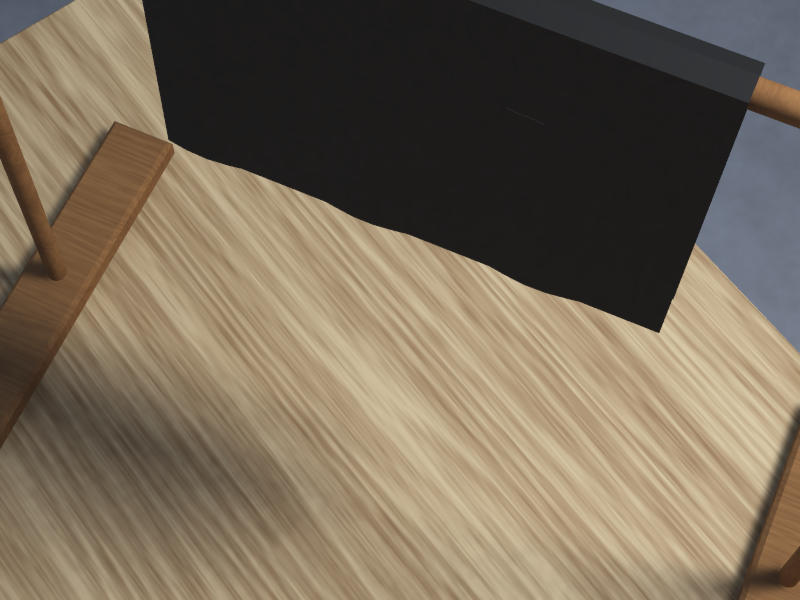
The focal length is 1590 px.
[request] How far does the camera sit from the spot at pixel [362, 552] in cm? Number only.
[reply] 65.7
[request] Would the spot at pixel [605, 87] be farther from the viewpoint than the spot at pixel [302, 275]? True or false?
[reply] false
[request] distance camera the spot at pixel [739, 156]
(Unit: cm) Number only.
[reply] 165.9
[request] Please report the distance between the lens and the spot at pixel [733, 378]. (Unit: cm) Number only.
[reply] 69.3
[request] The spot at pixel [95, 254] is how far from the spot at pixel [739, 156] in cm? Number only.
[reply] 108.2
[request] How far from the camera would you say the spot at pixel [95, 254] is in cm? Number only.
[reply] 70.1
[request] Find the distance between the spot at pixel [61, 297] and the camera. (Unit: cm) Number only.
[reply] 69.2
